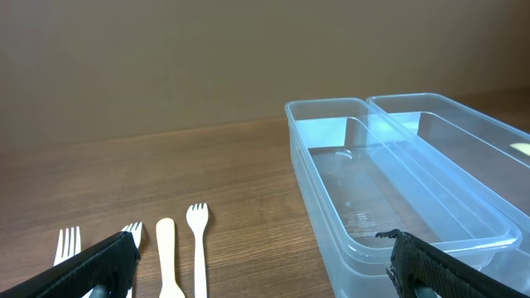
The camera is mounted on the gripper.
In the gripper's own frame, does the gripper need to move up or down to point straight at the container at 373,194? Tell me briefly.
Move the gripper down.
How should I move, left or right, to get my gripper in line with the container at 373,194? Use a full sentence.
To line up with the container at 373,194, the gripper must shift right.
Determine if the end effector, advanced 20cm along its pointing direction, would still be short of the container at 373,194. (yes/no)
Yes.
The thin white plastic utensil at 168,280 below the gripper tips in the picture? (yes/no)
Yes.
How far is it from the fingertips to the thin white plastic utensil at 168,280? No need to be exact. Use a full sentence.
From the end effector fingertips to the thin white plastic utensil at 168,280 it is 23cm.
